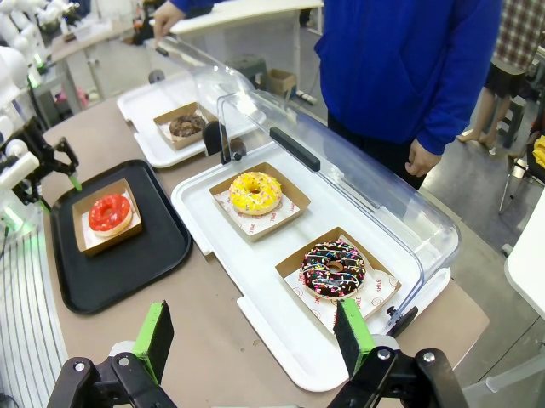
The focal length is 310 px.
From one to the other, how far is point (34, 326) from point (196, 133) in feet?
2.039

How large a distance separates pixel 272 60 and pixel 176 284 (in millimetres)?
1965

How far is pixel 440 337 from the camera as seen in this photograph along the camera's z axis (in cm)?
38.5

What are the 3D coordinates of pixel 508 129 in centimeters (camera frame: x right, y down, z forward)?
(187.6, -64.1, 188.5)

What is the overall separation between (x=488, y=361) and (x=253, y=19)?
2.097 meters

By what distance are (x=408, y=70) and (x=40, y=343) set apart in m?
0.983

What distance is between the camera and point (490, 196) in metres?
1.665

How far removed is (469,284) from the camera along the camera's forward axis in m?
1.293

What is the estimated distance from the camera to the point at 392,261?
47.2 centimetres

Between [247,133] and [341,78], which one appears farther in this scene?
[341,78]

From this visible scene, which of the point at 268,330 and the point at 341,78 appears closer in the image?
the point at 268,330

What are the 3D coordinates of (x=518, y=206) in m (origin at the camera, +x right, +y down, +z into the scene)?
(1.631, -0.020, 1.593)

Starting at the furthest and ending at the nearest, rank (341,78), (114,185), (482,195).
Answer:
(482,195) → (341,78) → (114,185)

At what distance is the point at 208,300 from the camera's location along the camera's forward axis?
1.474 ft

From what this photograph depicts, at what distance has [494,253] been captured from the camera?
138.6cm

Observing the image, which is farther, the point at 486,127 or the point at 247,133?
the point at 486,127

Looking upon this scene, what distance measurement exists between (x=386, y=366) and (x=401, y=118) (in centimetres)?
66.4

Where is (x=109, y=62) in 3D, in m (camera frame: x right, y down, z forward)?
(-1.343, -1.213, 2.081)

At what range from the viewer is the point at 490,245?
1.428 m

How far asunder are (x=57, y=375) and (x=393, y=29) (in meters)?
0.957

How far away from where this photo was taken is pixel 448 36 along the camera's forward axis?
457 millimetres

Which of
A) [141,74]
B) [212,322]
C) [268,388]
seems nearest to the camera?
[268,388]

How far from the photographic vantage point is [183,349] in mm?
397
